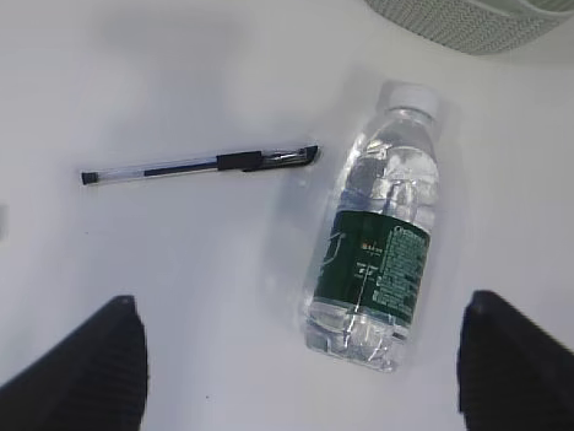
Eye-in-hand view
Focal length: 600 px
Hey, which is nearer the camera, the spot at pixel 530,60 or the spot at pixel 417,273? Answer: spot at pixel 417,273
depth of the spot at pixel 49,32
In cm, please. Answer: 39.7
Tell me the distance from the viewpoint to the spot at pixel 90,49. In cm, please. Answer: 39.8
What distance separates the spot at pixel 415,177 from the camera? In cm, please. Answer: 36.0
How far from the camera would you say the spot at pixel 76,64 is? In cm, please. Answer: 39.5
